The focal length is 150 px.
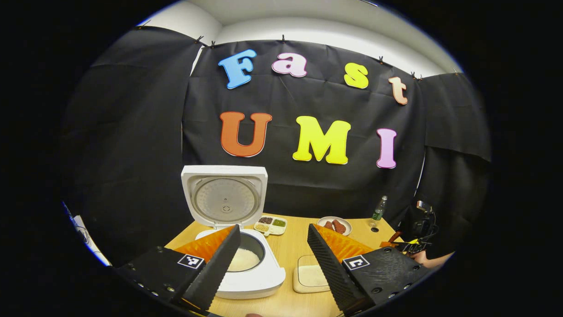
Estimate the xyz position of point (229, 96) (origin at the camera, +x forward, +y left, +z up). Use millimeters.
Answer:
(771, 308, 424)

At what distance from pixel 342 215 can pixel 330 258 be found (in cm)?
90.7

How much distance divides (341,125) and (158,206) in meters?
1.185

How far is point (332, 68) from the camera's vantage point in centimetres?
72.5

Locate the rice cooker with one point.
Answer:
(244, 267)

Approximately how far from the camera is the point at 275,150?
81.2 centimetres

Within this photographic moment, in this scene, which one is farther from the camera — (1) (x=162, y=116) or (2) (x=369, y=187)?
(2) (x=369, y=187)

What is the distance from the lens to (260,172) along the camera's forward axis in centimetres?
35.5

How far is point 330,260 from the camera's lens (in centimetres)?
7.5

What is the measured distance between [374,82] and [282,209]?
110.3 cm

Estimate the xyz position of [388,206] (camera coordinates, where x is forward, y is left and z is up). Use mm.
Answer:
(714, -698, -341)

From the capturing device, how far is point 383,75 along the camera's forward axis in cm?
65.0

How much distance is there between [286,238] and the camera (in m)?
0.530

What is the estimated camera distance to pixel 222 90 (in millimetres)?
762

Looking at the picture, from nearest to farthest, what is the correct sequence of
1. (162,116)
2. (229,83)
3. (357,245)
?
(357,245) < (162,116) < (229,83)

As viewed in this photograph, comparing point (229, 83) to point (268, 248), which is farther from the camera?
point (229, 83)

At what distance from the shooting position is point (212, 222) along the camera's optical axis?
0.373 meters

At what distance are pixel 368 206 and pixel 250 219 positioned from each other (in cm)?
77.8
